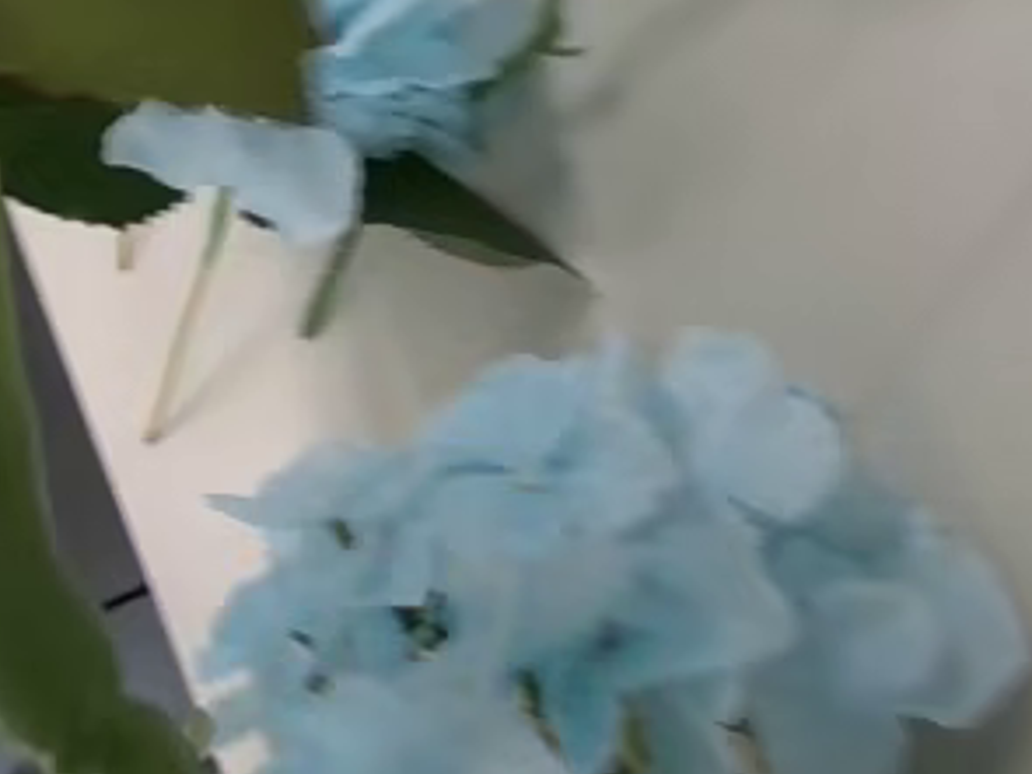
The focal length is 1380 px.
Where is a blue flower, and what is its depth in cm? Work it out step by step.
Location: (302, 180)
Opposite edges: (134, 112), (353, 204)
Size in the image = √((353 − 134)² + (204 − 112)²) = 238 px
Real size ≈ 6.0 cm
Distance = focal length × real size ÷ size in the image = 1380 × 6.0 ÷ 238 = 34.8 cm
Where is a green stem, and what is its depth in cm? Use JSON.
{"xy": [180, 344], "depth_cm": 56.2}
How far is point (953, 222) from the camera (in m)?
0.282
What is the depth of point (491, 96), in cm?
41.1
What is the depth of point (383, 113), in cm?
35.4
